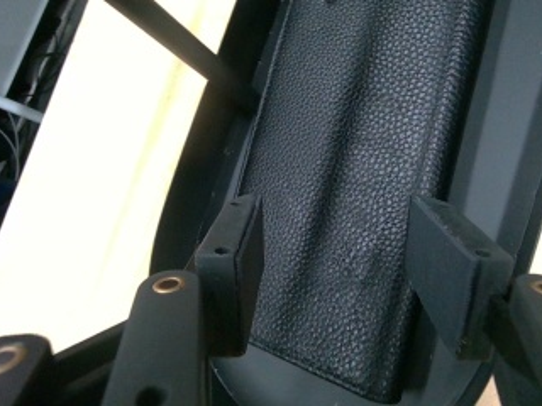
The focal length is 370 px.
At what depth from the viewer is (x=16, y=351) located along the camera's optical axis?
57 millimetres

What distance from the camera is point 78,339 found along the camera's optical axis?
24.4cm

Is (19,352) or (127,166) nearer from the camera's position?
(19,352)

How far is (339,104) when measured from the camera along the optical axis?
0.525ft

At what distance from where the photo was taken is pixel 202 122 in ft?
0.619

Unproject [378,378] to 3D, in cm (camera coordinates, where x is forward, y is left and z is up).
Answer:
(13.0, -3.9, -6.4)

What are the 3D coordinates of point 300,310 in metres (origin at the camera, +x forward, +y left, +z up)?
(0.149, -0.012, -0.044)

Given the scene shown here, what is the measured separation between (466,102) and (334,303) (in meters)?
0.097

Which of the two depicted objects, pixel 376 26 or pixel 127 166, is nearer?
pixel 376 26

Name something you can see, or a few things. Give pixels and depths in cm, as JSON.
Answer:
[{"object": "tray wall", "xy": [515, 127], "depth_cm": 13.8}, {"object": "wallet", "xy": [348, 153], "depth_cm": 15.3}]

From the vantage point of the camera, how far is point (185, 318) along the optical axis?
0.062 metres

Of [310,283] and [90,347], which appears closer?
[90,347]

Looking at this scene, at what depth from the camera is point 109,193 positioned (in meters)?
0.262

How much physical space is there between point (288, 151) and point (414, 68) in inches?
2.51

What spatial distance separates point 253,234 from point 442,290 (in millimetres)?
46

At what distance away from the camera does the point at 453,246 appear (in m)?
0.075

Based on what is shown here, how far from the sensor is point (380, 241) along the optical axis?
5.46 inches

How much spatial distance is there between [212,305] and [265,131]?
116 millimetres
